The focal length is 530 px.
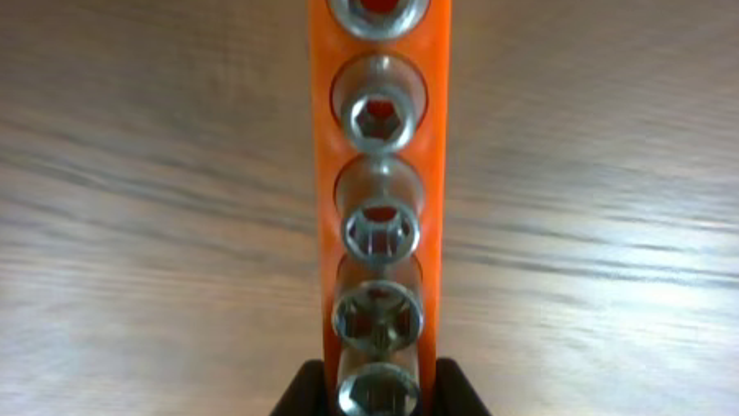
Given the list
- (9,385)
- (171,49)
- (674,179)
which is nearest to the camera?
(171,49)

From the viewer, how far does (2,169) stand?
127mm

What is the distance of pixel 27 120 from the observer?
4.77 inches

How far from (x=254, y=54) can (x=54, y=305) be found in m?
0.091

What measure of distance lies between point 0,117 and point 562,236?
0.141m

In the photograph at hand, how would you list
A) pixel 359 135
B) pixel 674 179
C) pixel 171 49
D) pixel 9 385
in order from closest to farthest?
pixel 359 135, pixel 171 49, pixel 674 179, pixel 9 385

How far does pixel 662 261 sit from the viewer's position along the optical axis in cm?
15.1

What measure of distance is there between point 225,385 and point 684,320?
144 millimetres

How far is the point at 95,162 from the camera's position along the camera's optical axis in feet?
0.417

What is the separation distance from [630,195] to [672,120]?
2.2 cm

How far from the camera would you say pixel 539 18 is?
0.116m

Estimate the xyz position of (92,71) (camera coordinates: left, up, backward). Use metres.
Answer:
(0.060, 0.030, -0.116)

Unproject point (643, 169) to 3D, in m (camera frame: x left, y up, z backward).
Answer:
(-0.071, 0.010, -0.136)

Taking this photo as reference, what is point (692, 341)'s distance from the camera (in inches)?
6.62

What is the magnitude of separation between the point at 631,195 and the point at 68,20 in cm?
14.0

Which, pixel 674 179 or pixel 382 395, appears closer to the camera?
pixel 382 395

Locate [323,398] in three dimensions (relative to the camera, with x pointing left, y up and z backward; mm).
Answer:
(7, -28, -79)

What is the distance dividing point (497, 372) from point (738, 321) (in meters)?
0.079

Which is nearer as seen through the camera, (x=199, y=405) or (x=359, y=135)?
(x=359, y=135)

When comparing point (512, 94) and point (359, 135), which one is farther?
point (512, 94)

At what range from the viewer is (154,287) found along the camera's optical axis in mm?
146

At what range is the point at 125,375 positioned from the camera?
16.2 centimetres

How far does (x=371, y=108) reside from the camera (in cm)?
6.2
